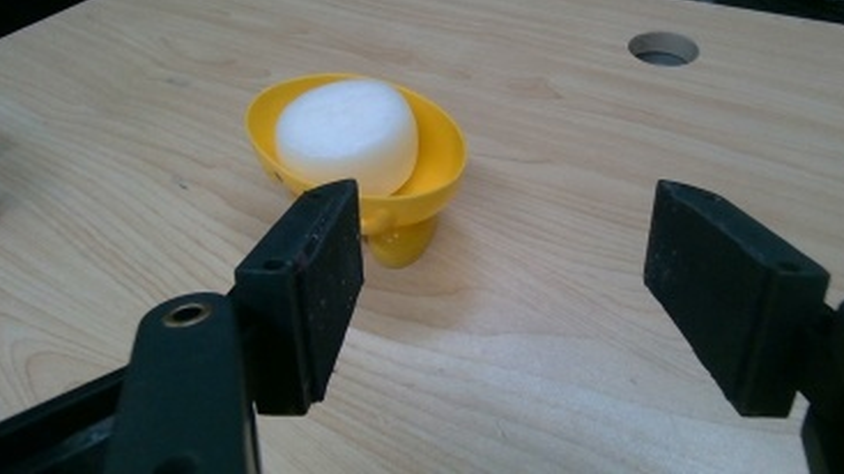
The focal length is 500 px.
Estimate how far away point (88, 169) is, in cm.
32.1
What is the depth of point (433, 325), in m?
0.223
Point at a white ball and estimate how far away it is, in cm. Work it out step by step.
Location: (348, 125)
Opposite edges: (277, 138), (417, 138)
Apparent size = 417 - 277 = 140 px
Real size ≈ 6.4 cm
Distance from the camera = focal length · real size / apparent size = 500 · 6.4 / 140 = 22.9 cm
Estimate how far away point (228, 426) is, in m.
0.049
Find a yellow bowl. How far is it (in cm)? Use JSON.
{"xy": [399, 215], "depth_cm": 21.1}
